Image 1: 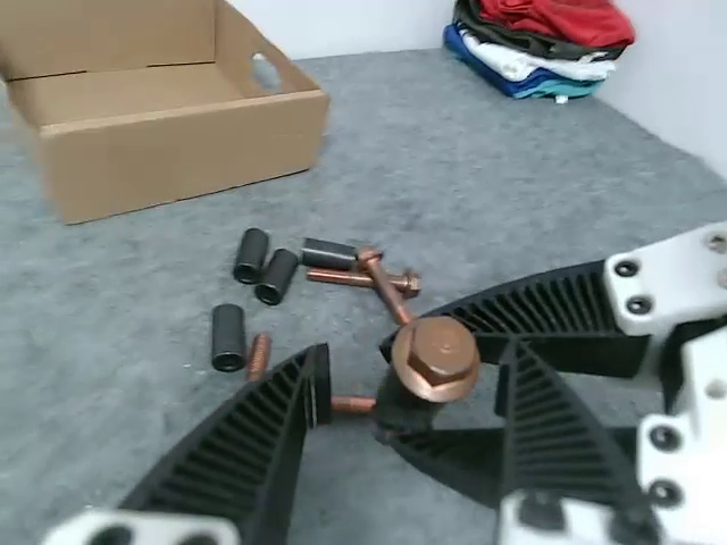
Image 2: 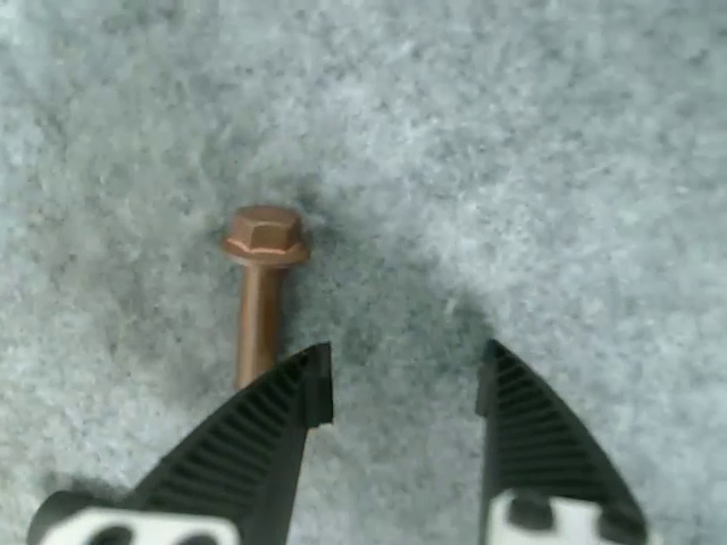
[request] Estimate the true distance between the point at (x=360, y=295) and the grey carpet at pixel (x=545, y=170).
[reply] 5.1cm.
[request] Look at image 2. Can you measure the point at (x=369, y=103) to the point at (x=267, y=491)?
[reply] 8.0cm.
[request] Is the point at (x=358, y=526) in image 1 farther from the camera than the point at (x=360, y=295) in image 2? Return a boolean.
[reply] True
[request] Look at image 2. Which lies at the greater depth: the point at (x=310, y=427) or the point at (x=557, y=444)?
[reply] The point at (x=310, y=427).
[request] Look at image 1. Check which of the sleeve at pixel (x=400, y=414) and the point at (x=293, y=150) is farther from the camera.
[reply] The point at (x=293, y=150).
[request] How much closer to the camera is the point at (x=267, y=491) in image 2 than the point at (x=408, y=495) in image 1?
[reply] 16.8cm.
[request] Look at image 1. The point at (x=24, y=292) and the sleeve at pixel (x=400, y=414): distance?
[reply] 24.7cm.
